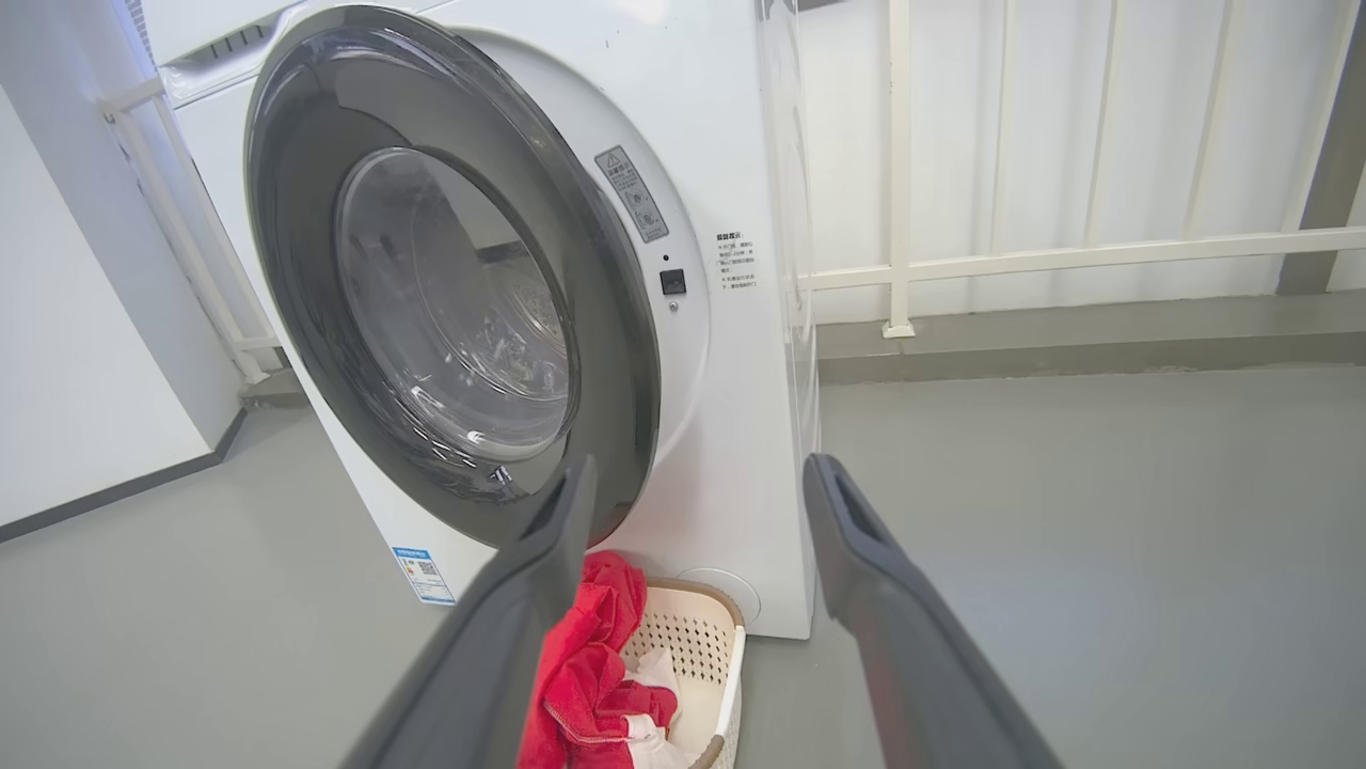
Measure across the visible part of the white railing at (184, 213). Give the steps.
Physical span ≈ 80.7 cm
Edges: (129, 90), (259, 381)
Apparent span = √((259 - 129)² + (381 - 90)²) = 319 px
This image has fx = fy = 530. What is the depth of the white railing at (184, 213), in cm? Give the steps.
Depth = focal length × physical span / apparent span = 530 × 80.7 / 319 = 134.1 cm
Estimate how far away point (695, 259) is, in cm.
42.7
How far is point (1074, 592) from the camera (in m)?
0.59
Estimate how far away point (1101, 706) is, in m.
0.47
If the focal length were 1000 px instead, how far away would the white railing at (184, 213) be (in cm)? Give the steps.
Depth = focal length × physical span / apparent span = 1000 × 80.7 / 319 = 253.0 cm
